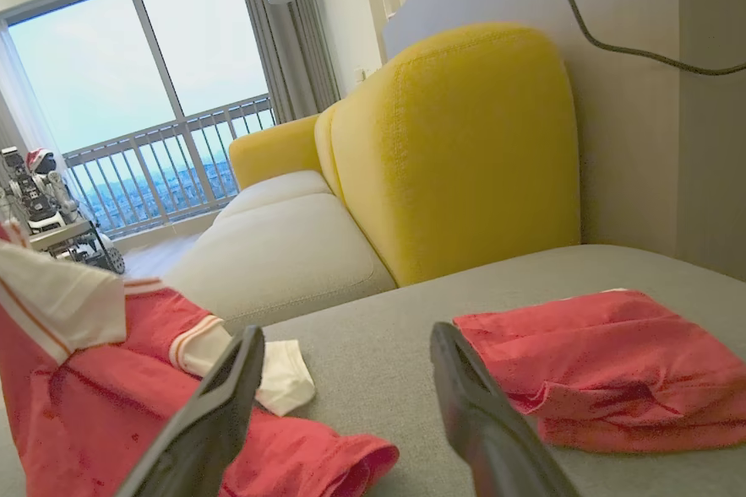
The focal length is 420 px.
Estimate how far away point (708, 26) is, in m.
0.437
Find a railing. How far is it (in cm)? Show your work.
Pixel: (155, 177)
Edge pixels: (164, 124), (192, 215)
Span in pixels = sqrt((192 - 164)**2 + (215 - 124)**2) = 95 px
Real span ~ 82.3 cm
Depth = focal length * real span / span in pixels = 420 * 82.3 / 95 = 363.9 cm
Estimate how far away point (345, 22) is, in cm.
229.8
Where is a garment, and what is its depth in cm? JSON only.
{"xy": [631, 384], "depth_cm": 24.2}
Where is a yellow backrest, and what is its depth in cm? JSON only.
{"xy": [454, 126], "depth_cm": 61.3}
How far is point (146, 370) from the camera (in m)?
0.342
